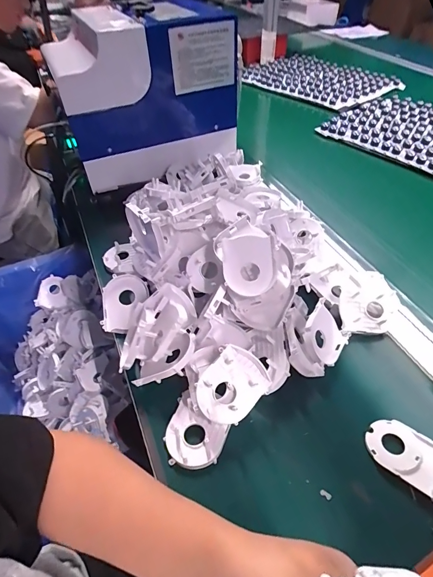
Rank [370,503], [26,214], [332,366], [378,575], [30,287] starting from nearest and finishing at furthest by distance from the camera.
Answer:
1. [378,575]
2. [370,503]
3. [332,366]
4. [30,287]
5. [26,214]

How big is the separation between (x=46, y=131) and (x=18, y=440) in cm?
52.6

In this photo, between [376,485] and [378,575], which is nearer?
[378,575]

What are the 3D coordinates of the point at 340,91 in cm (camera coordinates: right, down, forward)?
(36.7, -58.3, 102.0)

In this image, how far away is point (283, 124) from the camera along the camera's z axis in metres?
1.298

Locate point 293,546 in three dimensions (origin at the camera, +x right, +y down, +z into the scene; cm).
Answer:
(4.9, 16.5, 22.0)

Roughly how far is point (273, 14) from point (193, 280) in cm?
107.0

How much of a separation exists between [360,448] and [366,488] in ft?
0.127

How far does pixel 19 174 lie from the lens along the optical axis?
3.094 feet

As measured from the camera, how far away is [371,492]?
13.70 inches

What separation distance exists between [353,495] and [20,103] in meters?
0.875

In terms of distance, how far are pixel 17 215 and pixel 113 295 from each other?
68.1cm

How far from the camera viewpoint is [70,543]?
275mm

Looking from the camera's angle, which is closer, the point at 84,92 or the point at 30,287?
the point at 84,92

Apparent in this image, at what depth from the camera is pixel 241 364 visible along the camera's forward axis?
1.287ft

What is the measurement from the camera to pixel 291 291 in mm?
434

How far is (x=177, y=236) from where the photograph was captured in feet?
1.561

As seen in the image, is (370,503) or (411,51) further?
(411,51)

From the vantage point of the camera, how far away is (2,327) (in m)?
0.839

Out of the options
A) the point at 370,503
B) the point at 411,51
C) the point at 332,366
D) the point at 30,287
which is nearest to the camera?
the point at 370,503

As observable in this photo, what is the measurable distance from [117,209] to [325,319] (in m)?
0.462

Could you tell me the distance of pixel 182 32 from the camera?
0.537 m

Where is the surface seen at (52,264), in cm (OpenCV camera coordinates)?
(-37.7, -5.6, 79.2)
